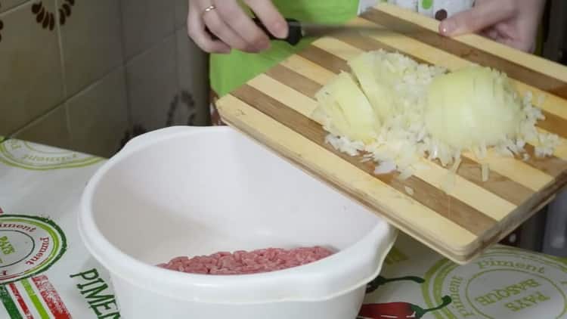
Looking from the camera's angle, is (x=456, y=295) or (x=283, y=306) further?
(x=456, y=295)

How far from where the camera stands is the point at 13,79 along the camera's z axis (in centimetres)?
100

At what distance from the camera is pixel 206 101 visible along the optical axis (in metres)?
1.53

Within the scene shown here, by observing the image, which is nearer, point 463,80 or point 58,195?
point 463,80

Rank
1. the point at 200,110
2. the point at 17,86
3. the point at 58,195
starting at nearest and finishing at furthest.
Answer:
the point at 58,195 < the point at 17,86 < the point at 200,110

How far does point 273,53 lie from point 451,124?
37 cm

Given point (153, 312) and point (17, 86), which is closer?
point (153, 312)

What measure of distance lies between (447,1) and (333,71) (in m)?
0.22

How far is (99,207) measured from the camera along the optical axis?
593 millimetres

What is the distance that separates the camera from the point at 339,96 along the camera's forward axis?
0.61m

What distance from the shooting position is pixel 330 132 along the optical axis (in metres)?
0.62

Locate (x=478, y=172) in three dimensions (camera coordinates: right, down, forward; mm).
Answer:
(151, 10, 567)

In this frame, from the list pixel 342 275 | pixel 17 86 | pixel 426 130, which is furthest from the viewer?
pixel 17 86

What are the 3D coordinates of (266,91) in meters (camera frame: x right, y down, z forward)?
(-0.02, -0.06, 0.67)

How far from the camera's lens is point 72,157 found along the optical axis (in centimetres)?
86

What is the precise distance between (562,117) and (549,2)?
0.58m

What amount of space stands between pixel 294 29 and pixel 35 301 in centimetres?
36

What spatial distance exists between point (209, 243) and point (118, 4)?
25.9 inches

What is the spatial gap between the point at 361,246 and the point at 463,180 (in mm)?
102

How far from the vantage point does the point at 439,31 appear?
2.44ft

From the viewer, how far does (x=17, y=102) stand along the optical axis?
3.36ft

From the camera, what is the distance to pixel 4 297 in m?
0.65

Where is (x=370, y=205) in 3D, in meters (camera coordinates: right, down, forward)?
(0.07, 0.03, 0.55)
